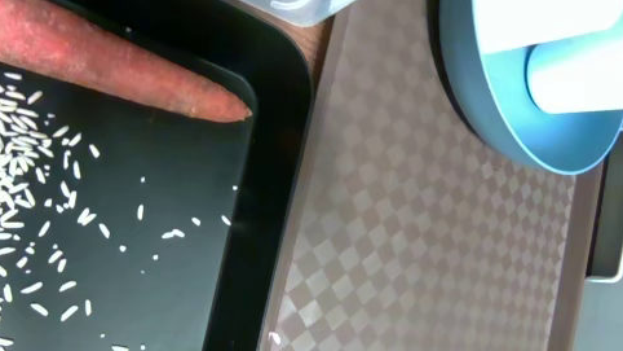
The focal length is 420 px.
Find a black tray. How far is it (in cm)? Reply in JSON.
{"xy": [182, 308], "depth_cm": 19.4}
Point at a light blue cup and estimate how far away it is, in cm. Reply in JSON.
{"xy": [561, 143], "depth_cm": 32.7}
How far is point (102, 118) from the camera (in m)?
0.172
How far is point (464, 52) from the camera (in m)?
0.247
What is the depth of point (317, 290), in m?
0.235
